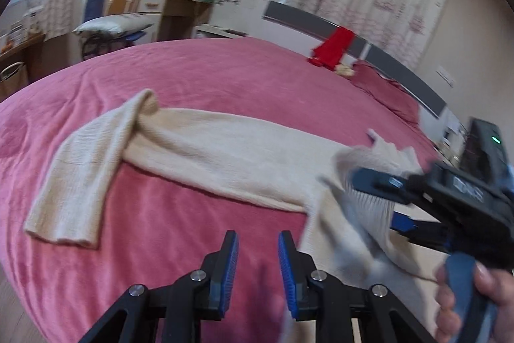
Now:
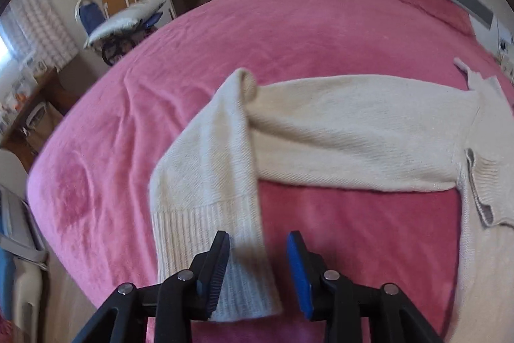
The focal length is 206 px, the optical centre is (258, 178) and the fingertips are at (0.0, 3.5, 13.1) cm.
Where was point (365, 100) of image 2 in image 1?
[232, 133]
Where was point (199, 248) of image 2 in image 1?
[70, 187]
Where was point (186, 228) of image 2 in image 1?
[67, 174]
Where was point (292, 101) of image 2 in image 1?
[175, 122]
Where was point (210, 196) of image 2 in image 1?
[89, 158]
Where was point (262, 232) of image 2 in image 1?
[105, 187]
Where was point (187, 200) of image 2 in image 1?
[76, 158]
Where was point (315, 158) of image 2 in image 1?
[167, 157]
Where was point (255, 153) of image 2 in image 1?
[129, 143]
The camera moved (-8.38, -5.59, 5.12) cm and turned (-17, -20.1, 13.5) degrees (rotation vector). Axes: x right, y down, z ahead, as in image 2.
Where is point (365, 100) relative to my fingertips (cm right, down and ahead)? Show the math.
In image 1: (232, 133)
Lens distortion: too large to triangulate
Depth ≈ 20.0 cm
Right of the camera ≈ 12.2 cm
Down from the camera ≈ -8.9 cm
From the fingertips = (right, down, depth) − fingertips = (12.2, -8.9, 20.0) − (0.0, 3.5, 13.1) = (12.2, -12.4, 6.9) cm
Between the fingers? no
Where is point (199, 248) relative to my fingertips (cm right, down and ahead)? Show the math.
In image 1: (70, 187)
Lens distortion: too large to triangulate
Depth ≈ 14.4 cm
Right of the camera ≈ -4.4 cm
Down from the camera ≈ 5.2 cm
From the fingertips = (right, down, depth) − fingertips = (-4.4, 5.2, 14.4) − (0.0, 3.5, 13.1) = (-4.4, 1.7, 1.3) cm
Between the fingers? no
